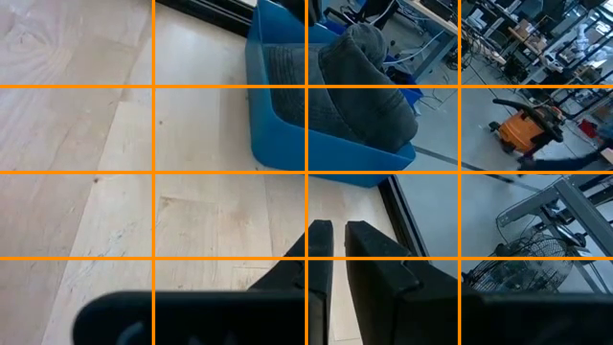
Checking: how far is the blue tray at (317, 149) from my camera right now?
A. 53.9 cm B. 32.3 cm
B
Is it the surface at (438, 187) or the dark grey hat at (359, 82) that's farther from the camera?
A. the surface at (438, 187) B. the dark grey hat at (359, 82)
A
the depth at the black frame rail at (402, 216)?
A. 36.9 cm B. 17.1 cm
A
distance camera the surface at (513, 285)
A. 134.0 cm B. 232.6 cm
A
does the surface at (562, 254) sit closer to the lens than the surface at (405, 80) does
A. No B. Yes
B
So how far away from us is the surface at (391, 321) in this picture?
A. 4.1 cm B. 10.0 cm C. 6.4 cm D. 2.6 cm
C
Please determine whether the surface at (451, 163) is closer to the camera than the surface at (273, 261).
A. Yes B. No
B
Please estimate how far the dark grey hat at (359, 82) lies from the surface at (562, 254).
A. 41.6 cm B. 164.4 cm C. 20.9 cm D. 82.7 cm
B
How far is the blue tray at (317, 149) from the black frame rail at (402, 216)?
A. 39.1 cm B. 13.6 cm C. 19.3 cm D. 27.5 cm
B
